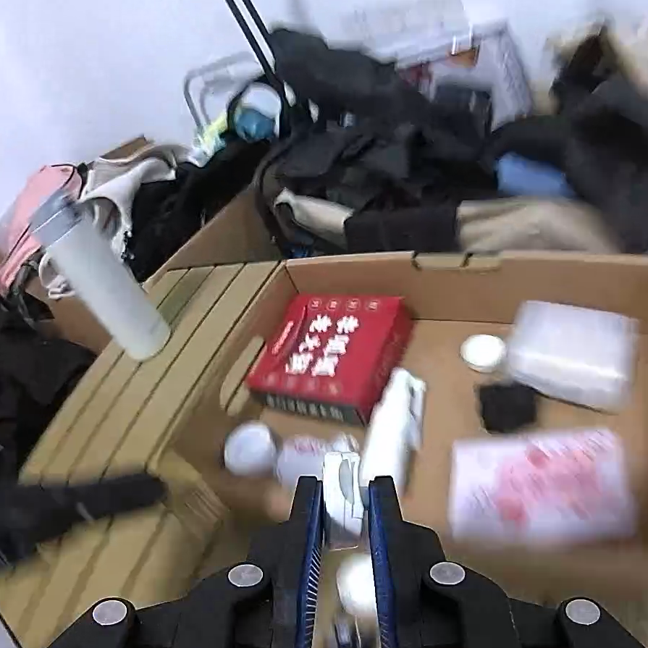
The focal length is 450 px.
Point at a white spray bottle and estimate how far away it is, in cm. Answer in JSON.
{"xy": [395, 426], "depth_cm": 29.0}
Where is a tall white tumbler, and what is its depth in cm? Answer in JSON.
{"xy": [103, 282], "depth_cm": 42.7}
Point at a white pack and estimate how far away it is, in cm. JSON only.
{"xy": [573, 354], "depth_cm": 26.0}
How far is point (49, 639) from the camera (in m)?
0.28
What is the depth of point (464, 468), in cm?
26.1
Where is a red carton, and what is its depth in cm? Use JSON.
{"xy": [331, 354], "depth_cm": 34.4}
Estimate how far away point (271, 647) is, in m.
0.06
